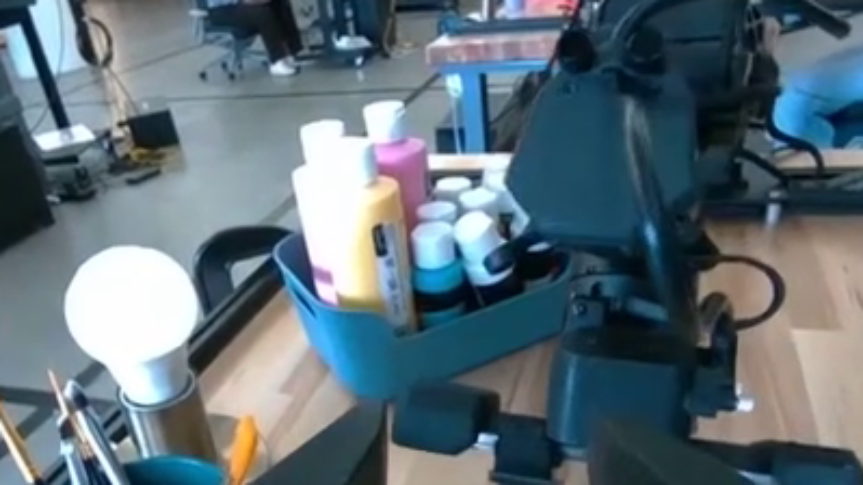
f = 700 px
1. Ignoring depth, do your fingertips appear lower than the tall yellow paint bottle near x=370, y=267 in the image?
Yes.
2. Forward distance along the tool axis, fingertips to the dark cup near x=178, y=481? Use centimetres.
Along the gripper's pointing direction, the dark cup near x=178, y=481 lies ahead of the fingertips by 13.6 centimetres.
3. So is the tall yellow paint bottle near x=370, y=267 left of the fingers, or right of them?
In this image, the tall yellow paint bottle near x=370, y=267 sits on the gripper's left.
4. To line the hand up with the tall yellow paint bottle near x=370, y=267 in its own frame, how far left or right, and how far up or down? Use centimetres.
Aligning the claw with the tall yellow paint bottle near x=370, y=267 in the gripper's frame takes 4.6 centimetres to the left and 5.4 centimetres down.
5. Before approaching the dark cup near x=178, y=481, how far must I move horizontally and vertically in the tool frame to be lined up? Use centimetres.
The sideways and vertical offset from the gripper's axis to the dark cup near x=178, y=481 is 10.8 centimetres to the left and 9.3 centimetres down.
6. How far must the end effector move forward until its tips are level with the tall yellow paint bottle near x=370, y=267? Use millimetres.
Counting only the direction the gripper points, the tall yellow paint bottle near x=370, y=267 is ahead of the jaw tips by 307 millimetres.
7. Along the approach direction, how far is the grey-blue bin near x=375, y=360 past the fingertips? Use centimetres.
The along-axis distance from the fingertips to the grey-blue bin near x=375, y=360 works out to 30.4 centimetres.
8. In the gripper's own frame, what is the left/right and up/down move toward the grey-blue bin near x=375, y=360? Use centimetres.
The in-plane displacement from the gripper axis to the grey-blue bin near x=375, y=360 amounts to 4.5 centimetres to the left and 11.3 centimetres down.
